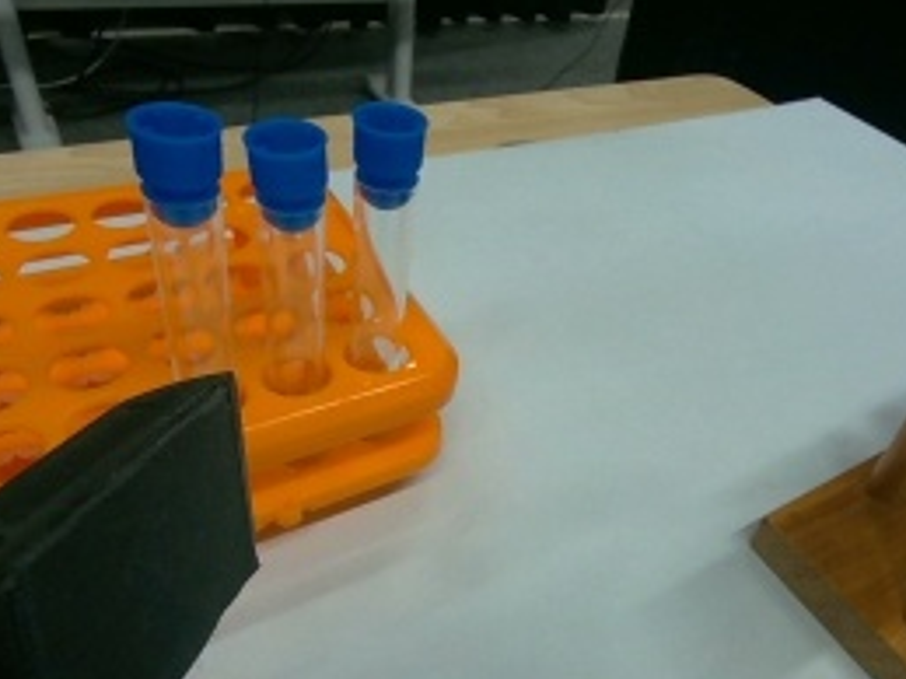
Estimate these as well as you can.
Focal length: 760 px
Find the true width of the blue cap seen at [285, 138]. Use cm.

1.4

